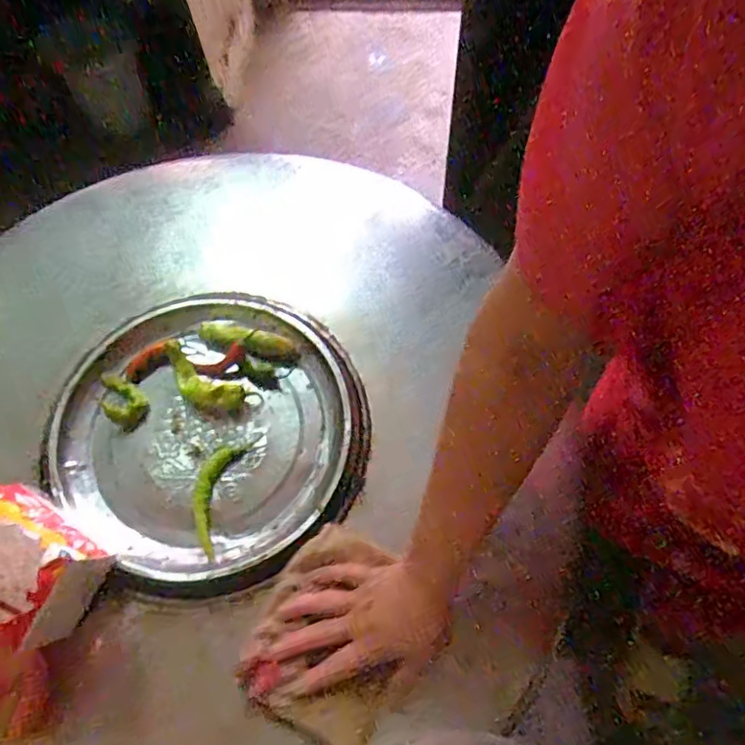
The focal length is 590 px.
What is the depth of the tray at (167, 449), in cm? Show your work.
Edges: (42, 444), (372, 444)
True span ≈ 33.6 cm
Span in the image = 372 - 42 = 330 px
Distance from the camera = focal length · true span / span in the image = 590 · 33.6 / 330 = 60.1 cm
